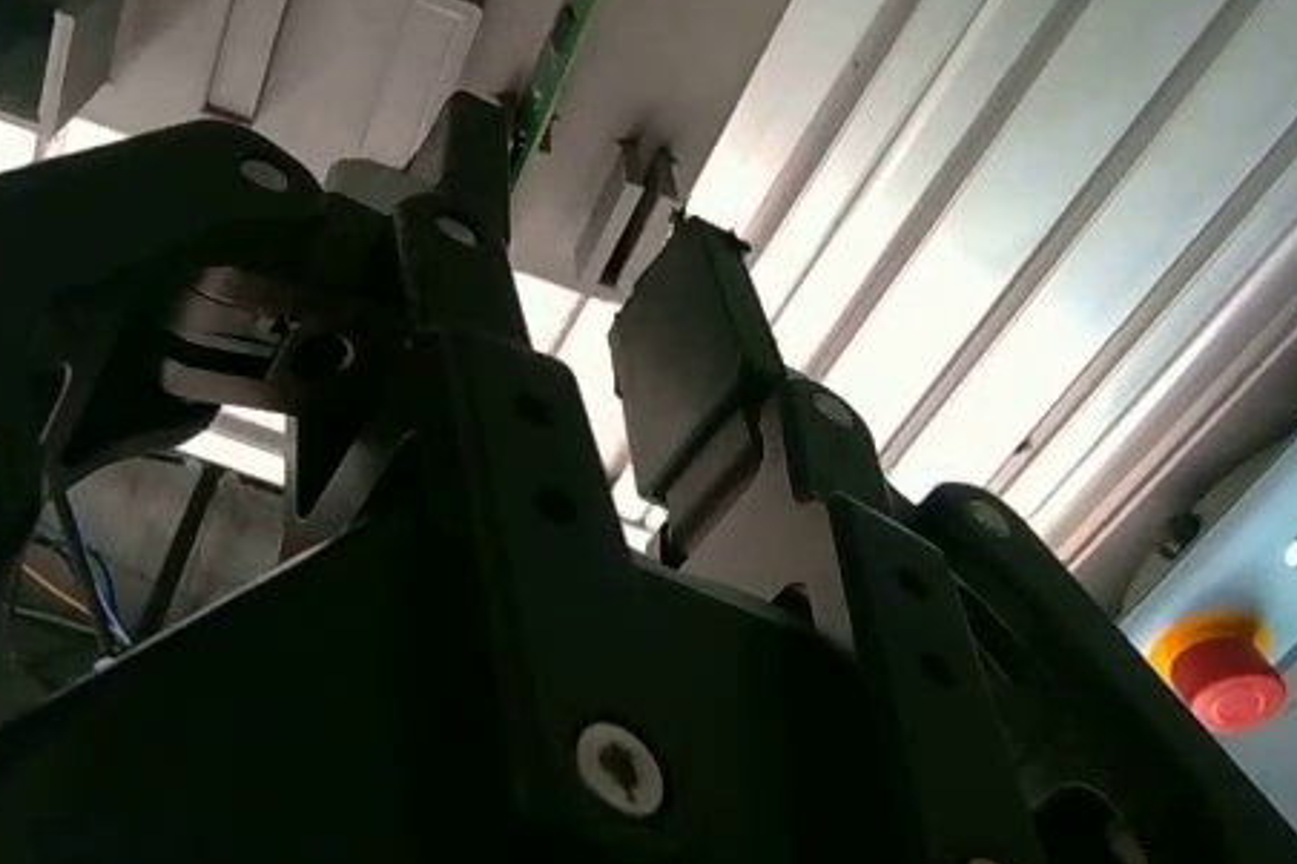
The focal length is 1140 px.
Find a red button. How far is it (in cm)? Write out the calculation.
Position in the image: (1232, 687)
Edge pixels: (1193, 645), (1262, 722)
Apparent size = √((1262 − 1193)² + (722 − 645)²) = 103 px
Physical size ≈ 2.9 cm
Distance = focal length × physical size / apparent size = 1140 × 2.9 / 103 = 32.1 cm
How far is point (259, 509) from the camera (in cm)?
147.3
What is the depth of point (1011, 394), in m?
0.358
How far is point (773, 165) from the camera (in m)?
0.321
